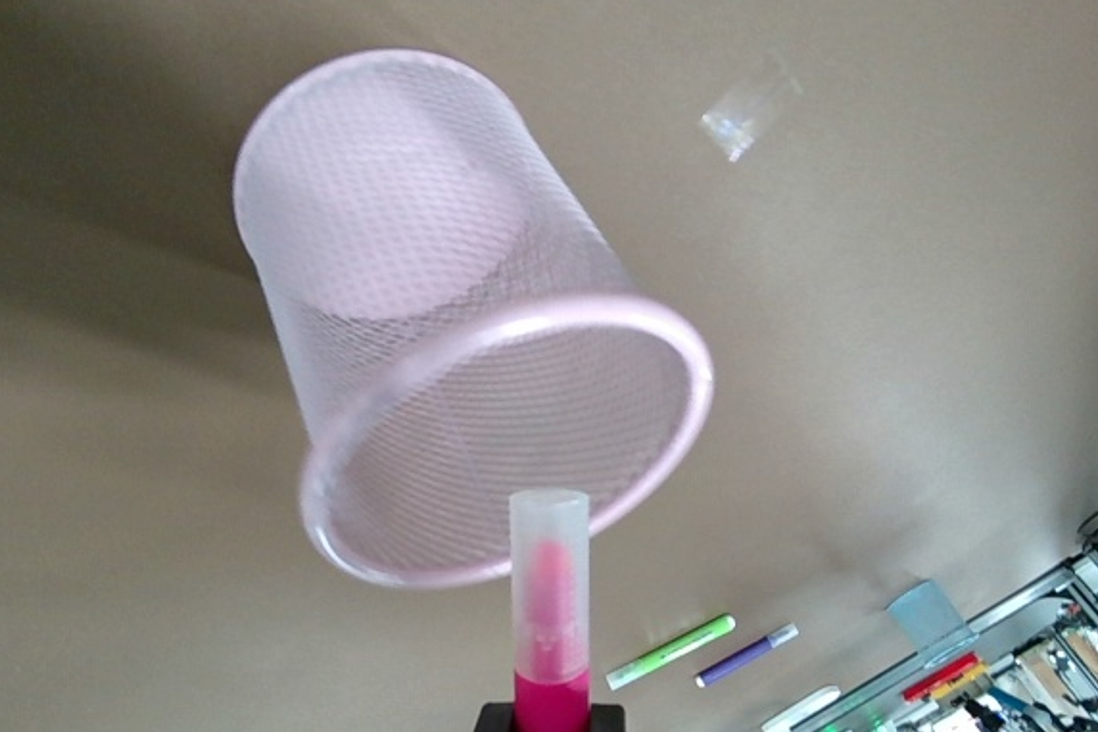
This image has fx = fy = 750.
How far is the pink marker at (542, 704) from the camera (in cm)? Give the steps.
Real size ~ 1.4 cm
Opposite edges: (515, 704), (588, 704)
Size in the image = 588 - 515 = 73 px
Distance = focal length * real size / size in the image = 750 * 1.4 / 73 = 14.4 cm
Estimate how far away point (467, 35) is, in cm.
17.8
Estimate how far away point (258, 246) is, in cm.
16.9
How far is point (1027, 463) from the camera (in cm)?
77.9
